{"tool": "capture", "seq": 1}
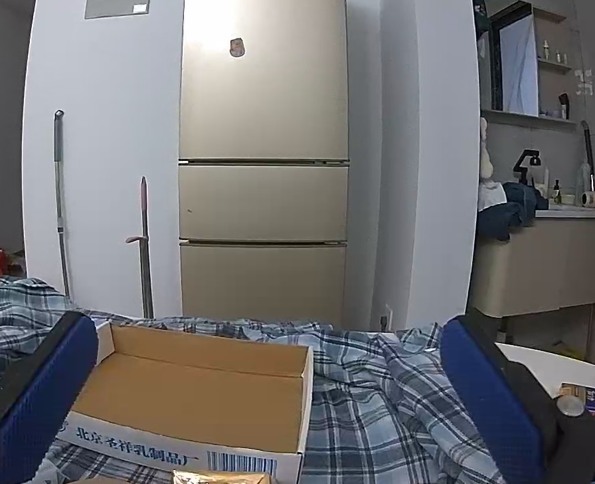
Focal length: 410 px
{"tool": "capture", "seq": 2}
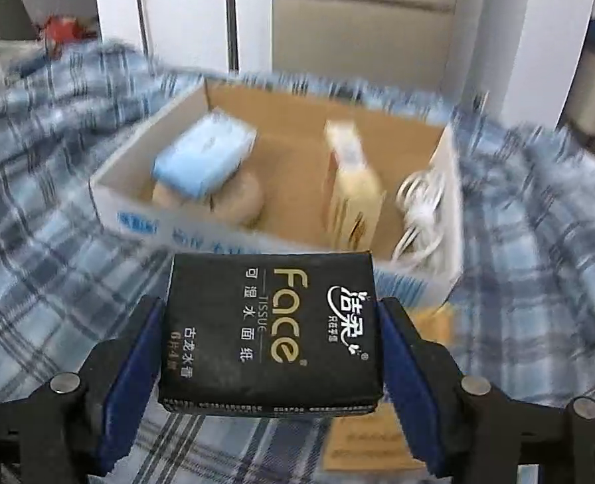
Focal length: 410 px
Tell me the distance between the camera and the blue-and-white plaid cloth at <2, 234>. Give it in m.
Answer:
approximately 0.25 metres
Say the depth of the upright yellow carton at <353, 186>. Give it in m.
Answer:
approximately 0.24 metres
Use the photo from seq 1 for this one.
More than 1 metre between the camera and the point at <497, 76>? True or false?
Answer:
true
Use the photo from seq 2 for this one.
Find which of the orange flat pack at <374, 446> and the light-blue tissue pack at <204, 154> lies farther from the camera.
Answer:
the light-blue tissue pack
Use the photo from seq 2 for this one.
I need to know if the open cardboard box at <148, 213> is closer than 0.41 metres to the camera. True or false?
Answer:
true
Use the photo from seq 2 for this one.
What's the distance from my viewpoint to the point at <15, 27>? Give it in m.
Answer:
approximately 0.78 metres
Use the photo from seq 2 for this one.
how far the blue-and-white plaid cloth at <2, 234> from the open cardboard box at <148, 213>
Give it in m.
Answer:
approximately 0.13 metres
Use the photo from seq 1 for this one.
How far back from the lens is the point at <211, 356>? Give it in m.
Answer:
approximately 0.43 metres
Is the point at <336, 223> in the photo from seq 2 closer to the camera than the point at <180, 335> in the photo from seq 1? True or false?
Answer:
true
